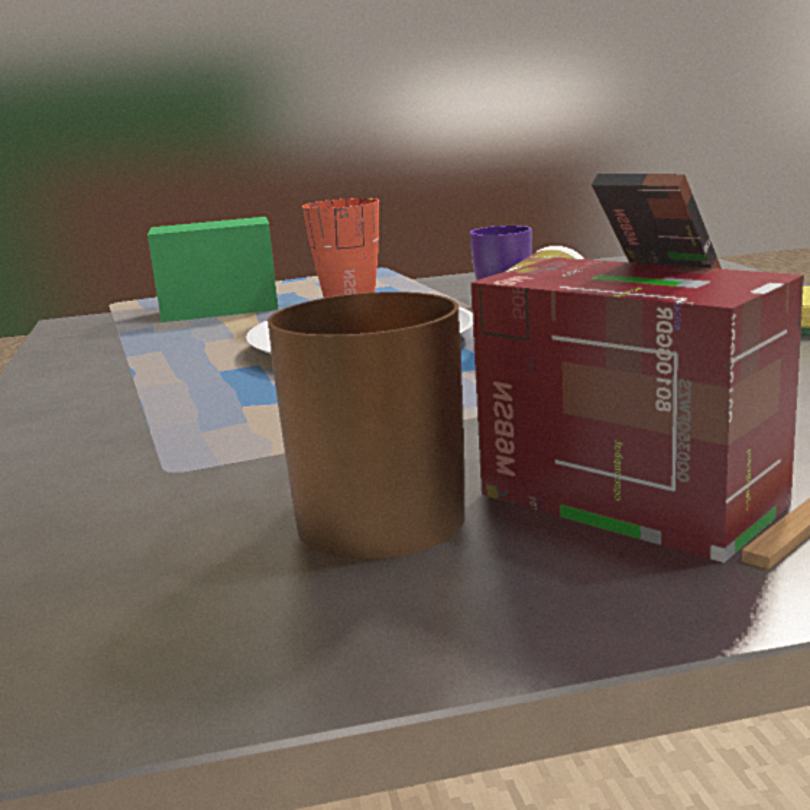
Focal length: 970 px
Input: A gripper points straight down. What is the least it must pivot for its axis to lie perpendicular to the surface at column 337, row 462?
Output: Around 89 deg
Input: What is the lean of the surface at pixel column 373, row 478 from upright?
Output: Around 2 deg
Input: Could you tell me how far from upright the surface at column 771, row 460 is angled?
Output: Around 0 deg
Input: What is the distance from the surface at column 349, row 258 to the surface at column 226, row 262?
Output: Around 14 cm
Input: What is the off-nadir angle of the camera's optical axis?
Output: Around 72 deg
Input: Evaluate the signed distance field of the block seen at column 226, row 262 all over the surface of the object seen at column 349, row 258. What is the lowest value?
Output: Around 5 cm
